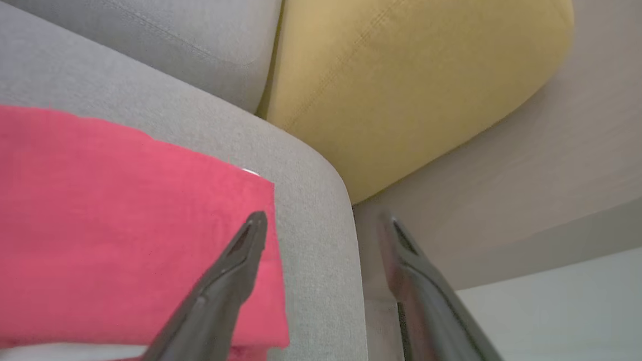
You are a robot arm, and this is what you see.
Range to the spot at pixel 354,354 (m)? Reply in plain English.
From the lens, the spot at pixel 354,354 is about 0.260 metres away.
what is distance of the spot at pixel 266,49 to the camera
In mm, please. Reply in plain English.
The spot at pixel 266,49 sits 501 millimetres from the camera.
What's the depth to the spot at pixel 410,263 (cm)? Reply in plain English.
The spot at pixel 410,263 is at a depth of 8.0 centimetres.
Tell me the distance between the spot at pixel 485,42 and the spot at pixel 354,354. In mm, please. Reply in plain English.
The Euclidean distance from the spot at pixel 485,42 to the spot at pixel 354,354 measures 386 millimetres.
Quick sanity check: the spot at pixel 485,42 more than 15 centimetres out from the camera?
yes
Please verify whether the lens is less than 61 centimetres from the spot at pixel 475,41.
yes
